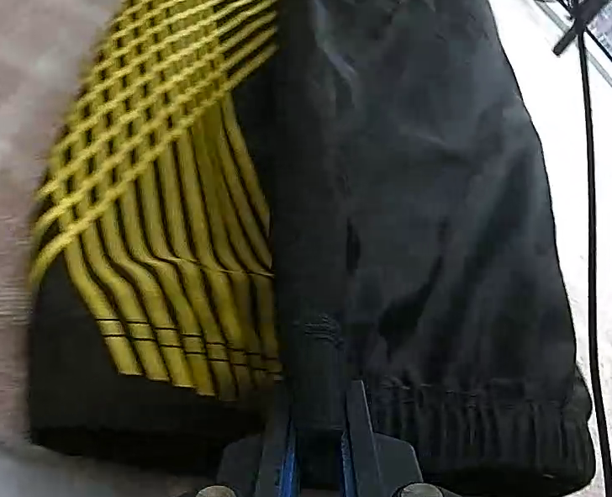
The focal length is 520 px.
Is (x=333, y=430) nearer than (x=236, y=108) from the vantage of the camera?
Yes

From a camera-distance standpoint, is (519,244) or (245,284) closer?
(245,284)

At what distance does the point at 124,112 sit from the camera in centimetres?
13.7

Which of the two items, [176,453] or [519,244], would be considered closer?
[176,453]

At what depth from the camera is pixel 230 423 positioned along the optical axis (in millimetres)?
112

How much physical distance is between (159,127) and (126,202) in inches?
1.13

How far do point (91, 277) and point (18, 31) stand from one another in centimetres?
8.8

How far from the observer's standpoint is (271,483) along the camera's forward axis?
3.17 inches

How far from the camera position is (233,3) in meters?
0.183

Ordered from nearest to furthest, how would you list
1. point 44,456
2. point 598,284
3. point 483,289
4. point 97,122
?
point 44,456
point 97,122
point 483,289
point 598,284

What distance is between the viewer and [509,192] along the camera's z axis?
0.722ft

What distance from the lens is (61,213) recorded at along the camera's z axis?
114mm

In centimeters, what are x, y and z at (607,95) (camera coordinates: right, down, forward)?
(44.0, -22.7, 64.2)

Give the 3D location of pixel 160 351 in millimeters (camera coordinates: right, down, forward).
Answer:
(-32, 23, 110)

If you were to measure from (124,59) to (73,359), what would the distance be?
94 mm

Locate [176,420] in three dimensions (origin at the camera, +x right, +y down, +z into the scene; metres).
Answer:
(-0.028, 0.037, 0.104)

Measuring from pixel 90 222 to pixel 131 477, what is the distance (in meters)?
0.061

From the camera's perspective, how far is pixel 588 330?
0.274 meters

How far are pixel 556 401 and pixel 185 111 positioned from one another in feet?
0.532

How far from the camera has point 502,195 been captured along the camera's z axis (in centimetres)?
21.7

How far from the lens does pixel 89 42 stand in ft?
0.481

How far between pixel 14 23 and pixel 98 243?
0.084 metres

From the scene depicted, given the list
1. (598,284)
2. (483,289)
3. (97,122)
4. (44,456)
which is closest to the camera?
(44,456)
